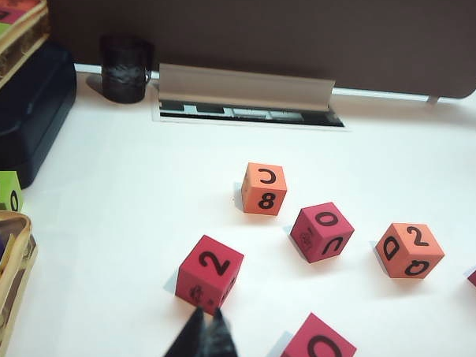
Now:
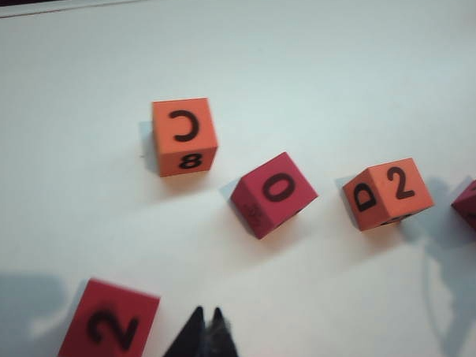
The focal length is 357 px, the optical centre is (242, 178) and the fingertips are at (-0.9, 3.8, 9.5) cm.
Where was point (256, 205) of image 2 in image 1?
[310, 227]
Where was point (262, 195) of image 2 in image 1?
[315, 220]
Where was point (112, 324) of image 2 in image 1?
[214, 259]
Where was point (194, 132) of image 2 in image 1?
[272, 180]
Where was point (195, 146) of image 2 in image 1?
[273, 187]
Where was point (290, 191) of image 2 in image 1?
[334, 222]
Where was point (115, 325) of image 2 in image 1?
[216, 260]
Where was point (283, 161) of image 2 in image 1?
[330, 206]
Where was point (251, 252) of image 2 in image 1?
[303, 270]
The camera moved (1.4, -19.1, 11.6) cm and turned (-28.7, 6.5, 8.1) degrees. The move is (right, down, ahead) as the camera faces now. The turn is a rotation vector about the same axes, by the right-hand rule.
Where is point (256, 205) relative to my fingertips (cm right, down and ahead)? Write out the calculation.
In image 1: (310, 227)
Lens distortion: small
Corrected for the turn = (310, 227) rotated by (28.7, -6.5, -8.1) degrees = (264, 35)
Shift in y = 35 − 205 = -170 px
Pixels from centre = 35 − 178 = -143 px
Depth = (focal length × move down − pixels from centre × move ahead) ÷ shift = (357 × (-19.1) − (-143) × 11.6) ÷ (-170) = (-6818.7 − (-1658.8)) ÷ (-170) = -5159.9 ÷ (-170) = 30.4 cm
Right of the camera = (x − centre x) × depth ÷ focal length = (256 − 242) × 30.4 ÷ 357 = 1.2 cm
Down from the camera = (y − centre y) × depth ÷ focal length = (205 − 178) × 30.4 ÷ 357 = 2.3 cm
From the fingertips = (right, down, depth) − fingertips = (1.2, 2.3, 30.4) − (-0.9, 3.8, 9.5) = (2.1, -1.5, 20.9) cm
Is that point where the fingertips would close? no
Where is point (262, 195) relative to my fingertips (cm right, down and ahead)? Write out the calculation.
In image 1: (315, 220)
Lens distortion: small
Corrected for the turn = (315, 220) rotated by (28.7, -6.5, -8.1) degrees = (269, 26)
Shift in y = 26 − 195 = -169 px
Pixels from centre = 26 − 178 = -152 px
Depth = (focal length × move down − pixels from centre × move ahead) ÷ shift = (357 × (-19.1) − (-152) × 11.6) ÷ (-169) = (-6818.7 − (-1763.2)) ÷ (-169) = -5055.5 ÷ (-169) = 29.9 cm
Right of the camera = (x − centre x) × depth ÷ focal length = (262 − 242) × 29.9 ÷ 357 = 1.7 cm
Down from the camera = (y − centre y) × depth ÷ focal length = (195 − 178) × 29.9 ÷ 357 = 1.4 cm
From the fingertips = (right, down, depth) − fingertips = (1.7, 1.4, 29.9) − (-0.9, 3.8, 9.5) = (2.6, -2.4, 20.4) cm
Is that point where the fingertips would close? no
